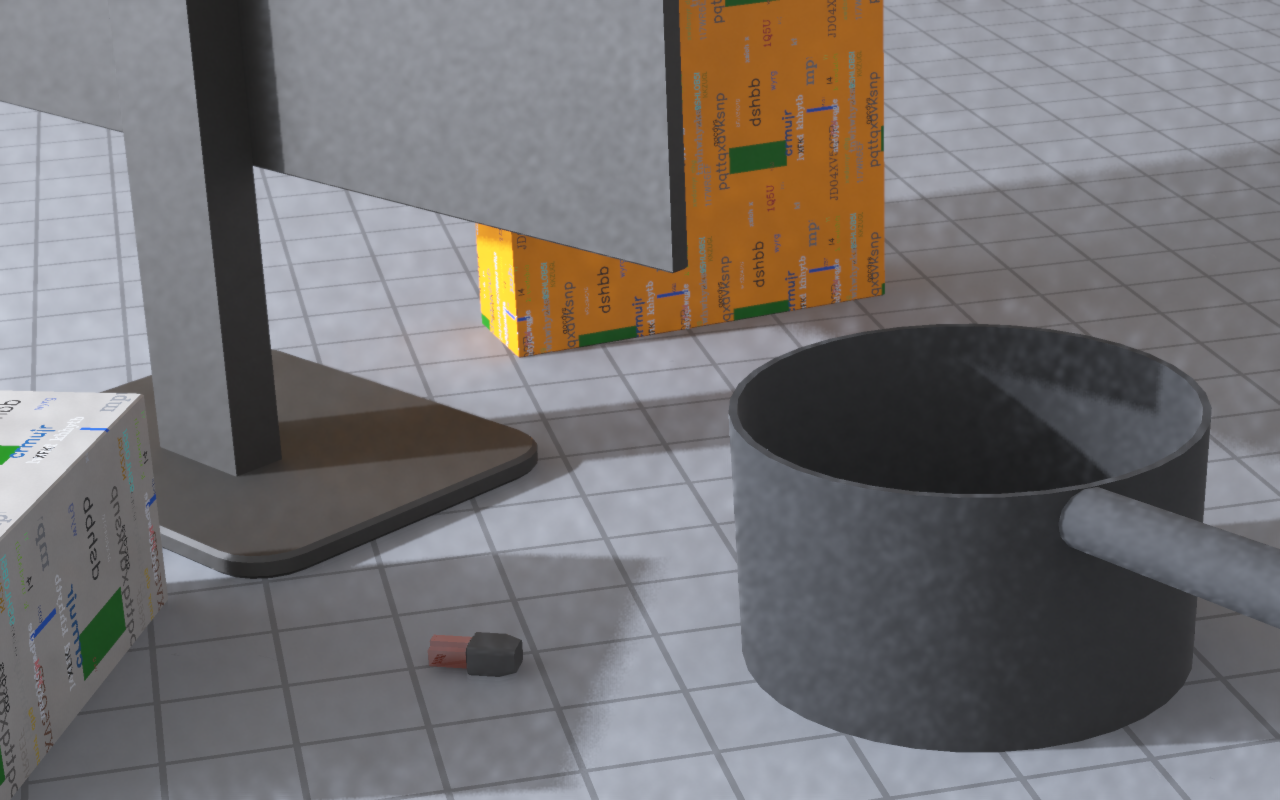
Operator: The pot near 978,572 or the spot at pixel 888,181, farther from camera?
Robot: The spot at pixel 888,181.
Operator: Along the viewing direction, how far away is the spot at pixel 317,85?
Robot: About 39.1 in.
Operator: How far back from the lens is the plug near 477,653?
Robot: About 35.5 in.
